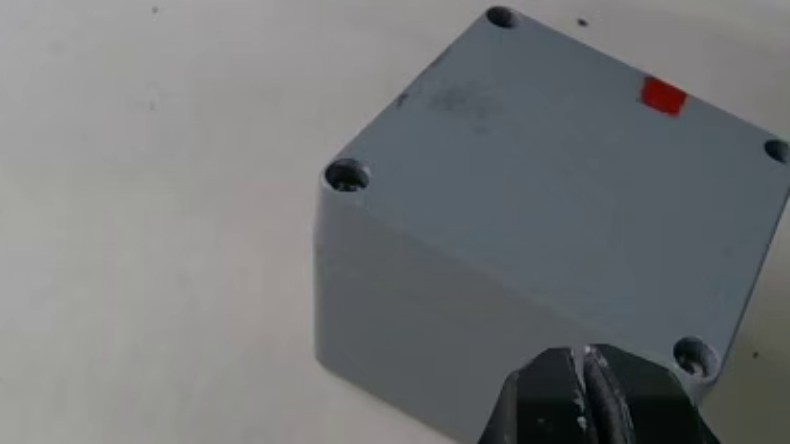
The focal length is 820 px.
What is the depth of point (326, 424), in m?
0.174
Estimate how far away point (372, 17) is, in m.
0.259
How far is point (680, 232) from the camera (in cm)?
15.3
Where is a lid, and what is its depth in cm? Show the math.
Pixel: (565, 186)
Edges: (397, 100), (758, 273)
Size in the image = √((758 - 397)² + (273 - 100)²) = 400 px
True size ≈ 7.5 cm
Depth = focal length · true size / size in the image = 820 · 7.5 / 400 = 15.4 cm
